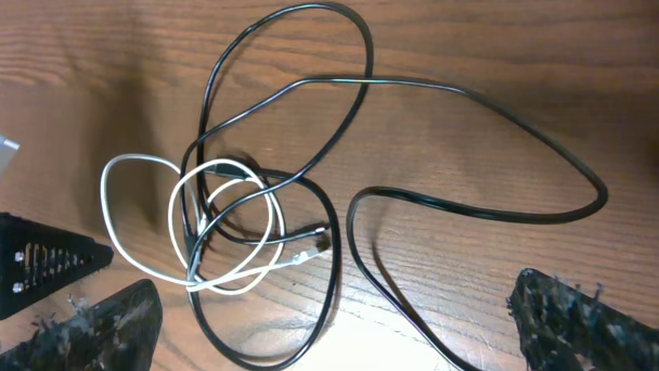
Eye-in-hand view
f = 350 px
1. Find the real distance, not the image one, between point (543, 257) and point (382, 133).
5.2 inches
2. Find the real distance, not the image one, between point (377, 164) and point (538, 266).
4.8 inches
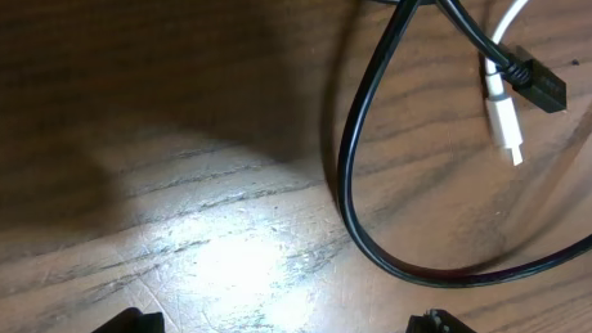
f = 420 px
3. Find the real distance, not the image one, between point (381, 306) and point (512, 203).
2.5 inches
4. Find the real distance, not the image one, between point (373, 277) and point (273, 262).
1.6 inches
